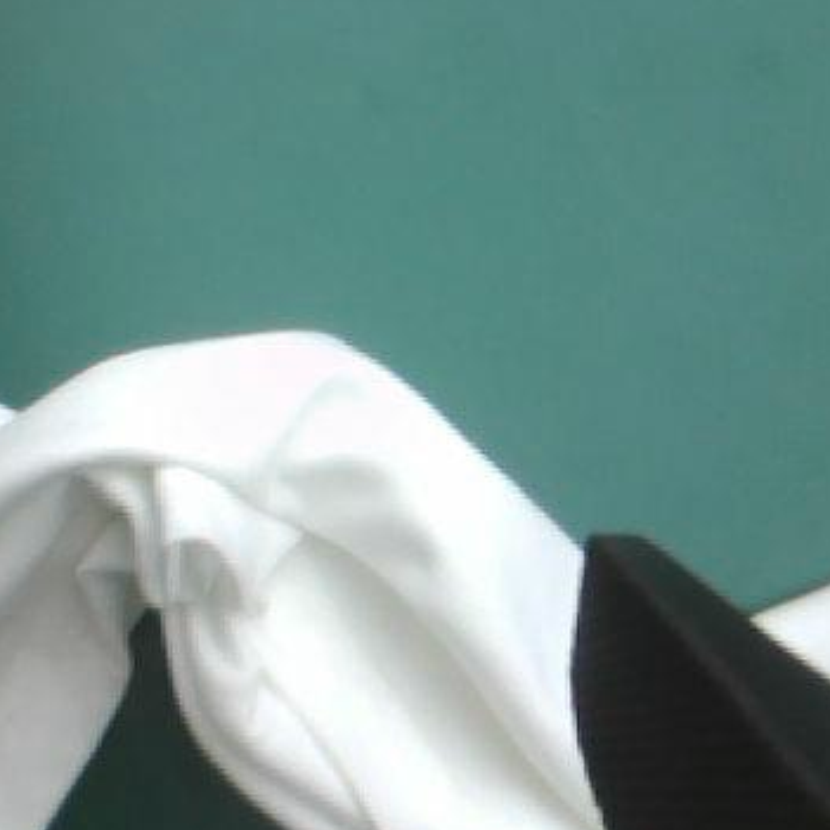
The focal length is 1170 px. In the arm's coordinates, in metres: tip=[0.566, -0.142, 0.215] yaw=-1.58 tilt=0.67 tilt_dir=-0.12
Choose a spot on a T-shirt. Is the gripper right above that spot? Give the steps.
T-shirt: at (301, 443)
Spot straight below the gripper: (236, 645)
Gap right in the picture ≈ 0.013 m
Gap up in the picture ≈ 0.036 m
Picture right, in the arm's axes = (cos(yaw), sin(yaw)) = (cos(-1.58), sin(-1.58)) = (-0.009, -1.000)
Picture up, in the arm's axes = (-sin(yaw), cos(yaw)) = (1.000, -0.009)
Move = gap right × picture right + gap up × picture up = 0.013 × (-0.009, -1.000) + 0.036 × (1.000, -0.009) = (0.036, -0.013) m
Goal = tip + move = (0.566, -0.142) + (0.036, -0.013) = (0.602, -0.155) m
Distance to move = √(0.036² + (-0.013)²) = 0.038 m
Lined up (within 0.02 m)? 0.038 ≥ 0.02, so no
